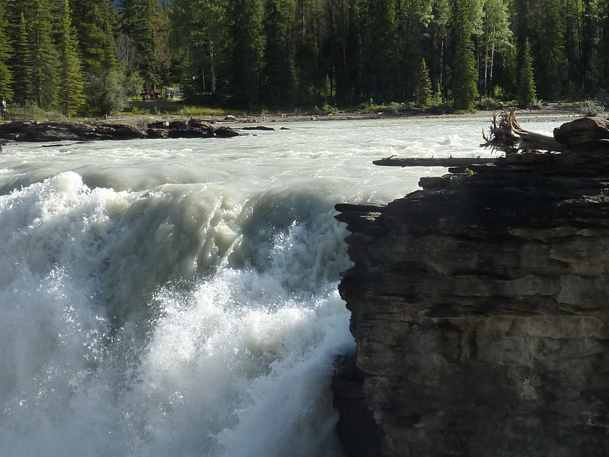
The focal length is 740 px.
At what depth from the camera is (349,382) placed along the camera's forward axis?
40.0 ft

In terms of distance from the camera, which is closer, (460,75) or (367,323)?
(367,323)

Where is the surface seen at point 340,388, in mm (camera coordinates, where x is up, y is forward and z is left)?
(-2541, 12287, -617)

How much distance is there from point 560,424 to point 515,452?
2.55 feet

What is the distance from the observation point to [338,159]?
81.0 feet

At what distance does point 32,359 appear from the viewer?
1572 centimetres

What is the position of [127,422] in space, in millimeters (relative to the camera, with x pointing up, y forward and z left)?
(-3309, 13745, 3029)

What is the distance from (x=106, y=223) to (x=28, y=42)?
50.7 metres

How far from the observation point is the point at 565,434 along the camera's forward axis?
9.93 meters

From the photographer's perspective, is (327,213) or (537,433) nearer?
(537,433)

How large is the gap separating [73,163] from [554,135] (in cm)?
1867

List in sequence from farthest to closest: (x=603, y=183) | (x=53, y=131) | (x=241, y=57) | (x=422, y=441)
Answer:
(x=241, y=57) > (x=53, y=131) > (x=422, y=441) > (x=603, y=183)

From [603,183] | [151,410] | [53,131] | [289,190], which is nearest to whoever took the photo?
[603,183]

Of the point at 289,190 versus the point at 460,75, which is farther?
the point at 460,75

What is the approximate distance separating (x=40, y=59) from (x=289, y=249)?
52820 millimetres

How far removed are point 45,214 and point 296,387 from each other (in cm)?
844

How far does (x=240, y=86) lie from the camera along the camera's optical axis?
68019mm

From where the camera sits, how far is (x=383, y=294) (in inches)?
433

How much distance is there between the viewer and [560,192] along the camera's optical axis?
953 cm

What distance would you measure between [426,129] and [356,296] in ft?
110

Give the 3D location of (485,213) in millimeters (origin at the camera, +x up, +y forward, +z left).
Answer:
(197, 9958, -2477)

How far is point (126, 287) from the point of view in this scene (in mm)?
15605

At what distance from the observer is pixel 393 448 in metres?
11.4
